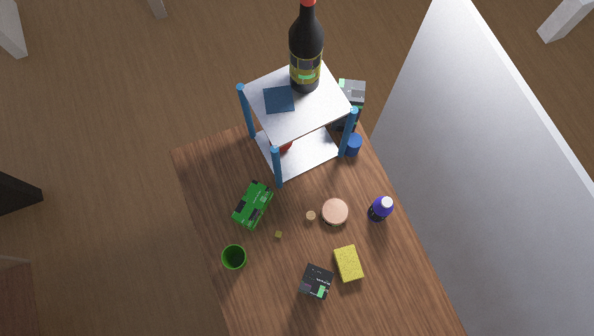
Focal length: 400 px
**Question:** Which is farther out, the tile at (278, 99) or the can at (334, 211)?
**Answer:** can

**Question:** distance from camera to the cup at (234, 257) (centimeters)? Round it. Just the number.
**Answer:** 117

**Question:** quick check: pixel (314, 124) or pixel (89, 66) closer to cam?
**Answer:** pixel (314, 124)

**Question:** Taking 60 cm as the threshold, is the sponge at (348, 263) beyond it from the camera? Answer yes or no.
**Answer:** Yes.

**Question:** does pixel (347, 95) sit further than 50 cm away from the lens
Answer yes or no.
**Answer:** Yes.

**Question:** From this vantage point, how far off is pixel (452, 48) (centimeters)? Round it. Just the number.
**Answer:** 110

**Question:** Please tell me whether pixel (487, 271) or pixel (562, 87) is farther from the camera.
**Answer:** pixel (562, 87)

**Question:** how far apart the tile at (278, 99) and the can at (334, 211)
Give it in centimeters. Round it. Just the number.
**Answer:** 39

